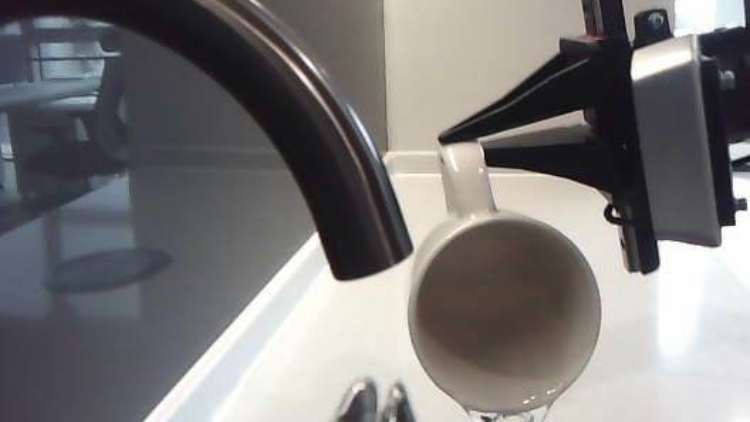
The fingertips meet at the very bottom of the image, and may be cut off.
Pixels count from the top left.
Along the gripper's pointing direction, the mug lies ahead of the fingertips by 18 cm.
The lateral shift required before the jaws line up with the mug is 4 cm right.
